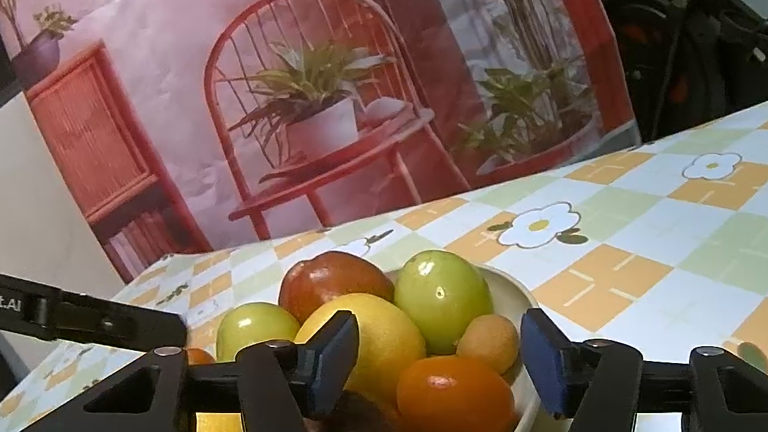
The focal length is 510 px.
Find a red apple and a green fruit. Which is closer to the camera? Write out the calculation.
Red apple: at (314, 282), depth ≈ 24.2 cm
Green fruit: at (442, 291), depth ≈ 21.9 cm
Depths: 21.9 < 24.2
Closer to the camera: green fruit
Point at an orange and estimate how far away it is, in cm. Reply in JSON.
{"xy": [456, 401], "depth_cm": 14.4}
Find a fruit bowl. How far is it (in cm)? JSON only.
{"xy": [513, 297], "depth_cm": 22.3}
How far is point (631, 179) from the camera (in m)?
0.334
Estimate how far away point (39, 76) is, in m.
0.734
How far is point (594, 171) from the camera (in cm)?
37.6
